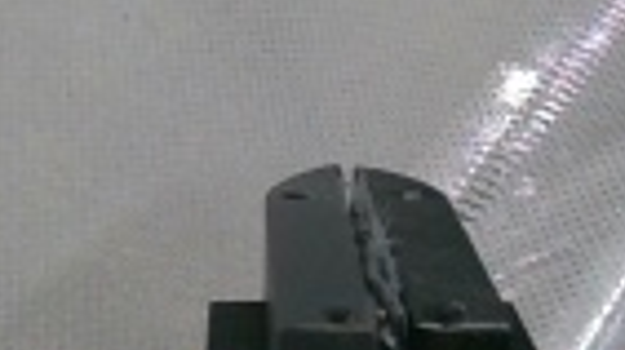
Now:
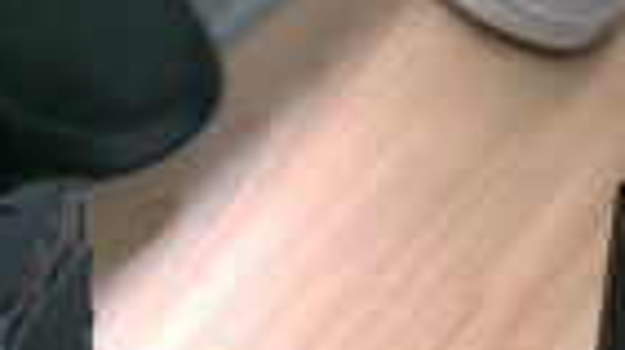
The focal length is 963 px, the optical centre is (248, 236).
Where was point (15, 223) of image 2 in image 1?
on the gripper
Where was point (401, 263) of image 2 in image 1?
out of view
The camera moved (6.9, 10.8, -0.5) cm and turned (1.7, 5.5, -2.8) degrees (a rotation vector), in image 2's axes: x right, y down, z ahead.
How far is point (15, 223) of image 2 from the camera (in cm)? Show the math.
Same point in image 1: it moves with the camera, so can't triangulate
Depth ≈ 9.5 cm
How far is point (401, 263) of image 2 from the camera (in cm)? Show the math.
Same point in image 1: out of view, so can't triangulate
Depth ≈ 31.5 cm
